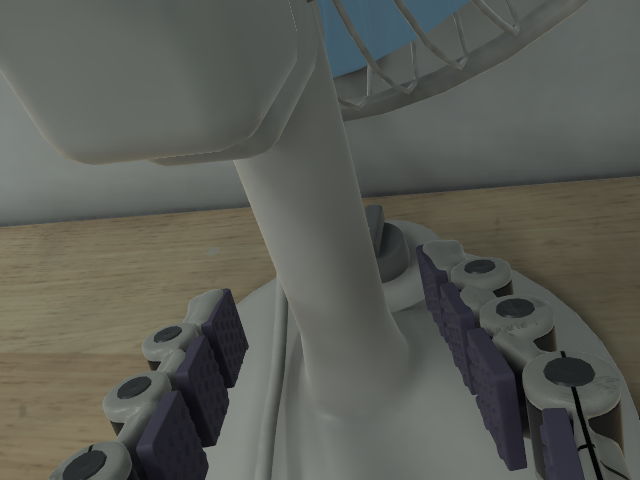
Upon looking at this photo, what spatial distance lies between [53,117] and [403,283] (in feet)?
0.617

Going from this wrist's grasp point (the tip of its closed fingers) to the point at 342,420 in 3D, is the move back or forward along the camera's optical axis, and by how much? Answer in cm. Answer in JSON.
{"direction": "forward", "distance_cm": 4.5}

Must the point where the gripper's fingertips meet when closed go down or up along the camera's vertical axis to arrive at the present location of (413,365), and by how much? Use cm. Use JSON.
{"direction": "down", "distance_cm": 2.5}

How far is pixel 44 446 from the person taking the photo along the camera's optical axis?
267 millimetres

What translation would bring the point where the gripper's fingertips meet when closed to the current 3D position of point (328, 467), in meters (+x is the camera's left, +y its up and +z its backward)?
(0.000, -0.059, -0.038)

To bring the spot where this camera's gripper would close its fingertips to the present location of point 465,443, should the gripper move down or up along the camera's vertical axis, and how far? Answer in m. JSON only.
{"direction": "down", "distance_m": 0.049}

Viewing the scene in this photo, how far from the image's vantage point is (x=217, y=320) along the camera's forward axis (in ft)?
0.479

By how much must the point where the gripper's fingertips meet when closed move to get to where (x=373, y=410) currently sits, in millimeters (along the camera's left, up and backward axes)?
(-17, -40, -43)

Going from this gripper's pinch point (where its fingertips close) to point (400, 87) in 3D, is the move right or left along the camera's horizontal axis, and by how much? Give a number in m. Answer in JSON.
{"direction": "right", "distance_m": 0.020}

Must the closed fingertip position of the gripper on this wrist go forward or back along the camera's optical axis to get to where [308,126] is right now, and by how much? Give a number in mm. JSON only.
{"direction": "back", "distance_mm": 22}

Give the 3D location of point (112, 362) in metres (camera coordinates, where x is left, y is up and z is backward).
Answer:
(0.123, -0.073, -0.302)

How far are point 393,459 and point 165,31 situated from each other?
0.164 metres

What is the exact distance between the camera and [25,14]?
0.068 metres

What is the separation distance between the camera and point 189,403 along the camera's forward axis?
12.1 cm

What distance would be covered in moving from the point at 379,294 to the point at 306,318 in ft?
0.086

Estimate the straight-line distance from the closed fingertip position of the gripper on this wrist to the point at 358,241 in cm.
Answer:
2.6

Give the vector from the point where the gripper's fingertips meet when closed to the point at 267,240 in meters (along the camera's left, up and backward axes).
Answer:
(0.019, 0.024, -0.007)

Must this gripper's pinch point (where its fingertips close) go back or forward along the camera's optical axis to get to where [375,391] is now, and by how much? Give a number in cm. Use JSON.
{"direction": "forward", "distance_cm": 4.0}

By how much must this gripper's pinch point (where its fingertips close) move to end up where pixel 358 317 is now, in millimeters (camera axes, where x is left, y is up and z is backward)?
(-10, -1, -21)

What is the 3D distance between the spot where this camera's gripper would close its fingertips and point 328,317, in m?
0.018
